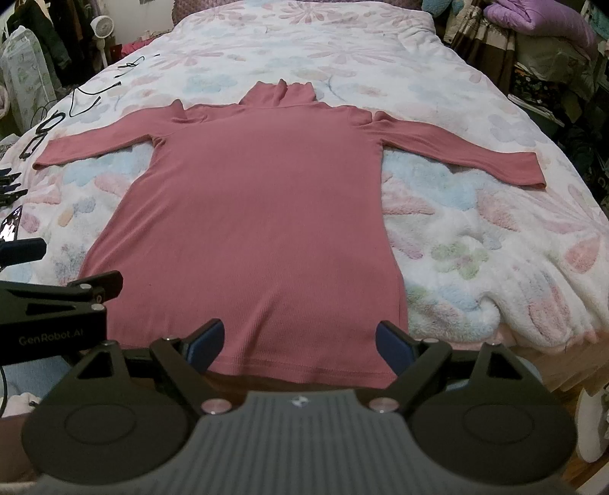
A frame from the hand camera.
Q1. Which is the closer of the two, the surface at x=118, y=212 or the surface at x=93, y=85?
A1. The surface at x=118, y=212.

Q2. Answer this for the image: the surface at x=121, y=113 closer to the camera than the surface at x=153, y=251?
A2. No.

Q3. How far away from the viewer does the surface at x=337, y=217 sit? Spell it out.
A3. Thirty-three centimetres.

